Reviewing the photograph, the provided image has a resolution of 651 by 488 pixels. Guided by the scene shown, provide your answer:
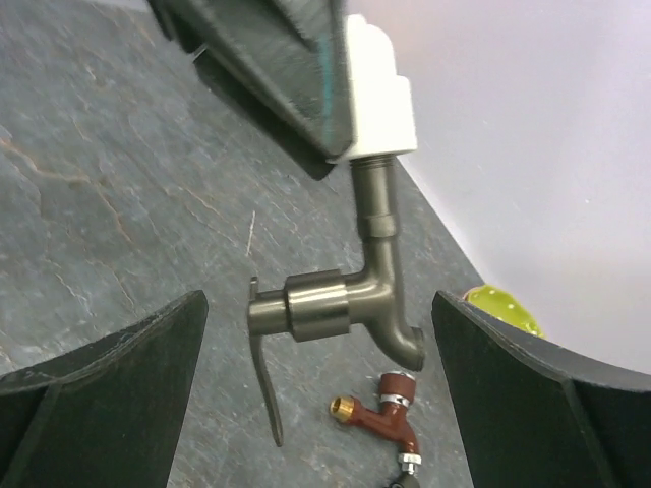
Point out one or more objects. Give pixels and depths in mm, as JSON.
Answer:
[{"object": "tap", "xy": [356, 306], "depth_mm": 168}, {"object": "fitting", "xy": [381, 97], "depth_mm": 155}]

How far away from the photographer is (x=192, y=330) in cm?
13.4

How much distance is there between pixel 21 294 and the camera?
29.6 centimetres

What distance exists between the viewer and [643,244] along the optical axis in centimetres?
55.3

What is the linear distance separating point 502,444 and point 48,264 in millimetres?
348

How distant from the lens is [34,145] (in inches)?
14.26

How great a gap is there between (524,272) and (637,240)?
16.2 cm

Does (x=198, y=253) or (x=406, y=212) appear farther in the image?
(x=406, y=212)

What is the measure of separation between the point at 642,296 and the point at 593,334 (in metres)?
0.09

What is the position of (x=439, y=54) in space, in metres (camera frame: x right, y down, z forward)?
(0.200, -0.328, 0.679)

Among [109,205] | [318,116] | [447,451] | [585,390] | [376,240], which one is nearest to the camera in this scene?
[585,390]

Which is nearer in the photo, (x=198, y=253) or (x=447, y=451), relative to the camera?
(x=198, y=253)

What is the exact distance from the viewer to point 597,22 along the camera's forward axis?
0.53 meters

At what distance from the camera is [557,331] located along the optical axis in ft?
2.14

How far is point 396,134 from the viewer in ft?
0.51

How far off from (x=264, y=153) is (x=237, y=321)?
25.3 cm

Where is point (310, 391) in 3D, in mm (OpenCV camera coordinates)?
(-13, 144, 389)

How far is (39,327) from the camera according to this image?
29.1 centimetres
